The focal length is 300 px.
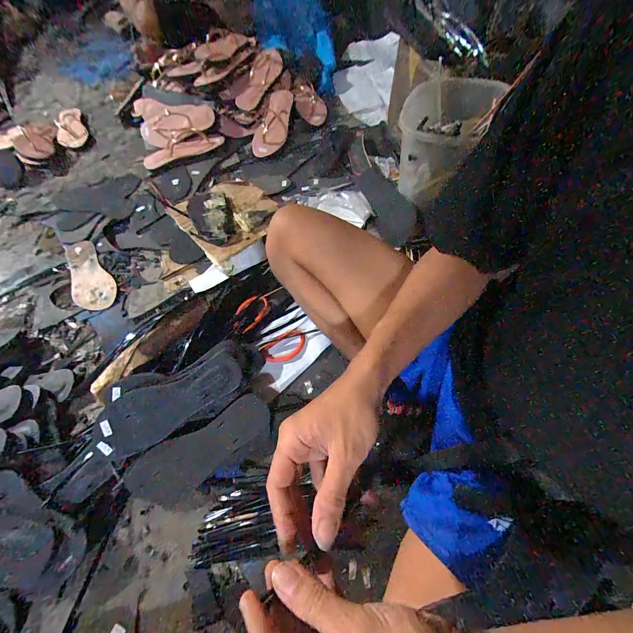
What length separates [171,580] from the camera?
452 mm

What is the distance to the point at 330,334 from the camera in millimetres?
458

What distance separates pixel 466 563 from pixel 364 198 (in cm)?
72.0

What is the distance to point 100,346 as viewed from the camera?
622mm

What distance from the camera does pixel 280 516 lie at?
0.230 meters

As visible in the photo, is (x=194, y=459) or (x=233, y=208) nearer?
(x=194, y=459)

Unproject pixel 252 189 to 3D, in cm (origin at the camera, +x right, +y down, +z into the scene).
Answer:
(-15.1, -29.9, 70.8)

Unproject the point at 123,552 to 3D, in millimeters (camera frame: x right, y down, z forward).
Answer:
(-299, 365, 463)

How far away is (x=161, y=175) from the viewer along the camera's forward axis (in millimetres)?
836

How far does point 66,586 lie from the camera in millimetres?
443

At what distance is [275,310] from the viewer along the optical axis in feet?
2.062

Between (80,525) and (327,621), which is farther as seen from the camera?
(80,525)

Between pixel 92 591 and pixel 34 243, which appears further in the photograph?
pixel 34 243

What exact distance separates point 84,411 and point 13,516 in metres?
0.166

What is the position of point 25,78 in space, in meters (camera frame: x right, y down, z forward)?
(-0.926, -0.759, 0.956)

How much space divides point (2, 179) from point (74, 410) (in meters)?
0.717

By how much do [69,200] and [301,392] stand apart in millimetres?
799

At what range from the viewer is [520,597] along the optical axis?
271mm

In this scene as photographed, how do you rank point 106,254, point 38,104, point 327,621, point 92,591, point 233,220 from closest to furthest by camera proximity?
point 327,621 < point 92,591 < point 233,220 < point 106,254 < point 38,104

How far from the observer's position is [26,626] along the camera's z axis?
0.421 m

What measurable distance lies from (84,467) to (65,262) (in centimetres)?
49.8

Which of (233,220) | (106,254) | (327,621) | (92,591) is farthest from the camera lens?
(106,254)

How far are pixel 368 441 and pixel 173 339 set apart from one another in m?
0.480
